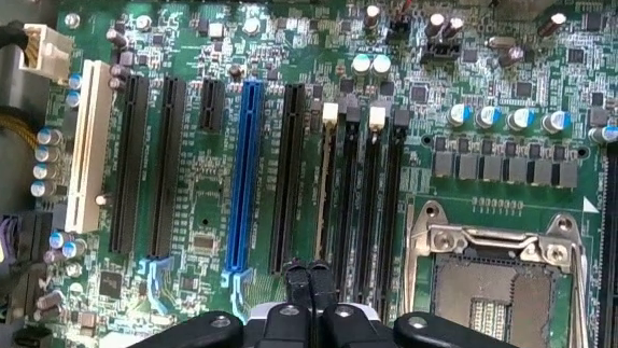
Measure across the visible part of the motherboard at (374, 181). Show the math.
True size ≈ 26.8 cm
Edges: (39, 184), (606, 179)
Size in the image = √((606 − 39)² + (184 − 179)²) = 567 px
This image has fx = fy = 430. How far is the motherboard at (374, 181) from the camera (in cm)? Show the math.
Depth = focal length × true size / size in the image = 430 × 26.8 / 567 = 20.3 cm
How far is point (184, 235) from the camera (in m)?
0.212
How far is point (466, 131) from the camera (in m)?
0.193
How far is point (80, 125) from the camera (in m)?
0.208
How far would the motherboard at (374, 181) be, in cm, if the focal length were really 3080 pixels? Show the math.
Depth = focal length × true size / size in the image = 3080 × 26.8 / 567 = 145.6 cm
